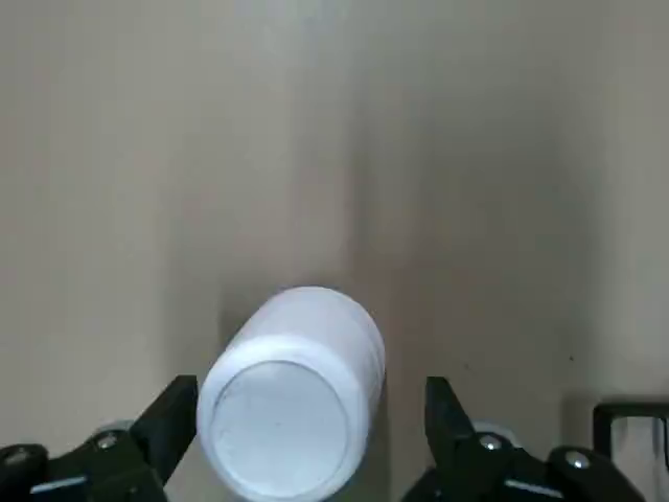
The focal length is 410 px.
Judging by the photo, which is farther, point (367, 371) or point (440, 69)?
point (440, 69)

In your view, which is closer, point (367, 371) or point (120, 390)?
point (367, 371)

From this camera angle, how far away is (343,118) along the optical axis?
20.9 cm

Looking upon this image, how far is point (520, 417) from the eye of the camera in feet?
0.661

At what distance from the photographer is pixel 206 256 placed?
0.212 m

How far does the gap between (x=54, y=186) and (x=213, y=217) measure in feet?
0.296

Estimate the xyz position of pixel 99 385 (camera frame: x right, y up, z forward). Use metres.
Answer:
(-0.127, -0.069, 0.215)

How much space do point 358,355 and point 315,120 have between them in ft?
0.410

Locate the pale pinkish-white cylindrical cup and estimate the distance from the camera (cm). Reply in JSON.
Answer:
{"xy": [292, 398], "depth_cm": 12.6}

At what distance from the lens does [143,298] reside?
214 mm

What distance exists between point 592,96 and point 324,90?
13.5 centimetres

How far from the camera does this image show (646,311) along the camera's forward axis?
0.650 feet

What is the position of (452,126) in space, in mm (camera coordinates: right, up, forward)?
(59, 66, 205)

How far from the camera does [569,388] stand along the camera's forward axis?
20.0cm

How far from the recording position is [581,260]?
201 mm

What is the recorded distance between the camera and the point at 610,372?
199mm

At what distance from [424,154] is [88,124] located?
7.10 inches
